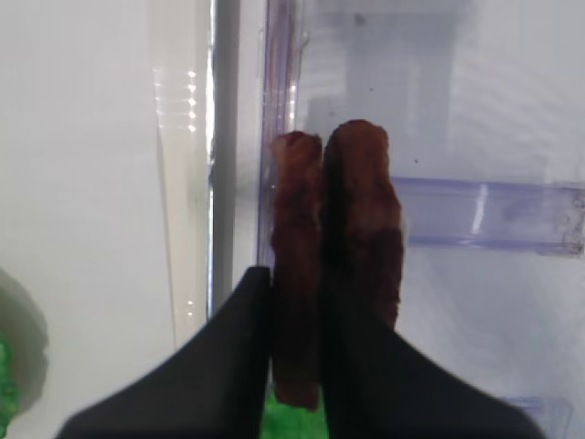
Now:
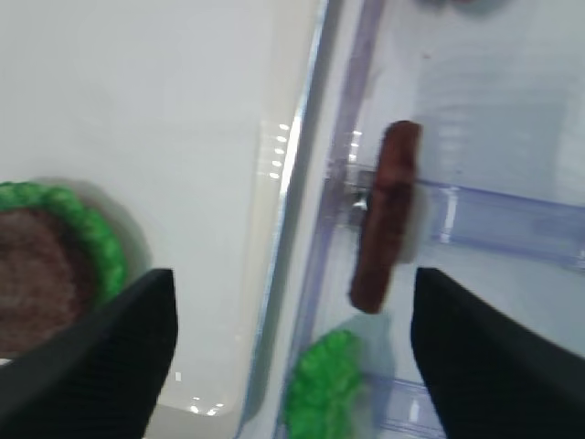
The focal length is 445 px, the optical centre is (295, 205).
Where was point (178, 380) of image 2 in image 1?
out of view
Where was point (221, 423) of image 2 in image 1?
out of view
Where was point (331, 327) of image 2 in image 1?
hidden
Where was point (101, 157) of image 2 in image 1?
out of view
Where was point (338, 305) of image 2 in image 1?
hidden
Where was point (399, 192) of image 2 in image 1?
[382, 246]
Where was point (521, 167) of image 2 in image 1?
[485, 147]
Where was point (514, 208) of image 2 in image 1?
[480, 196]
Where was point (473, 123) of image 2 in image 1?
[428, 99]
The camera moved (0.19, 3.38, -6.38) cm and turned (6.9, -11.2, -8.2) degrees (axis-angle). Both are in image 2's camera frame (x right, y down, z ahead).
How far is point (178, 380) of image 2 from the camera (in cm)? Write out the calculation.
Match in image 1: out of view, so can't triangulate
Depth by eye ≈ 30.5 cm
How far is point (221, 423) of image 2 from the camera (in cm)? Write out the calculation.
Match in image 1: out of view, so can't triangulate
Depth by eye ≈ 30.4 cm
